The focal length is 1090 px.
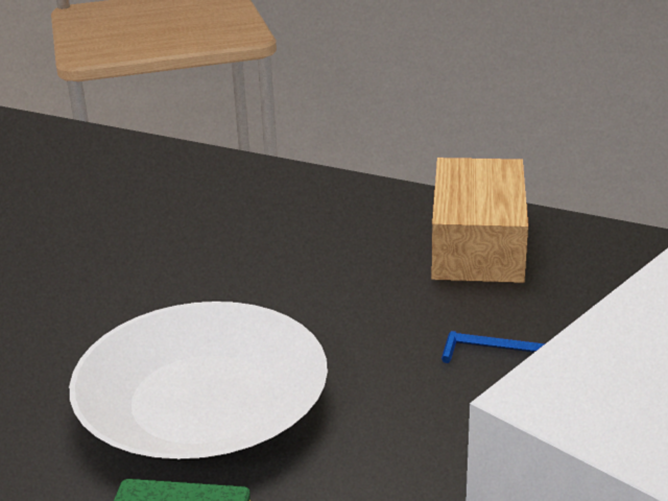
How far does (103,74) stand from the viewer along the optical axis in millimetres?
2111

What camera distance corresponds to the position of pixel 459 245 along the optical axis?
2.297 ft

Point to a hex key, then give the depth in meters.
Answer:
(485, 342), 0.647 meters

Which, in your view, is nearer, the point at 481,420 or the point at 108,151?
the point at 481,420

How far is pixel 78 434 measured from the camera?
1.937 ft

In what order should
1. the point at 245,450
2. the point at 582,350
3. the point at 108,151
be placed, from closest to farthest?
the point at 582,350 → the point at 245,450 → the point at 108,151

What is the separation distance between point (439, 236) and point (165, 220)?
21.5cm

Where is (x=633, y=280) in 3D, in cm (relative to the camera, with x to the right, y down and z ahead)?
(15.6, 1.6, 57.2)

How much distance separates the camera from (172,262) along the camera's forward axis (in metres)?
0.74

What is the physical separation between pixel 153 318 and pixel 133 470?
0.369 feet

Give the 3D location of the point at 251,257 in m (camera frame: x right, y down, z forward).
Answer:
(-0.057, 0.005, 0.747)

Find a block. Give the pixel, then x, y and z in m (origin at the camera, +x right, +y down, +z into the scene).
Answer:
[479,220], at (0.093, -0.019, 0.696)

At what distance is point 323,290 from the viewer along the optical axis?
70.8 centimetres

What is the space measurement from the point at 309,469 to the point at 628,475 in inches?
6.98

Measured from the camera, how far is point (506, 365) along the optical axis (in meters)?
0.63

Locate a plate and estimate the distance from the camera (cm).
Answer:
(198,380), 62.2 cm

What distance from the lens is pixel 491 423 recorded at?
0.48m

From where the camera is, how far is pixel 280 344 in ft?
2.08

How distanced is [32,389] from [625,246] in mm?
398

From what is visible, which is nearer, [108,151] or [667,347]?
[667,347]
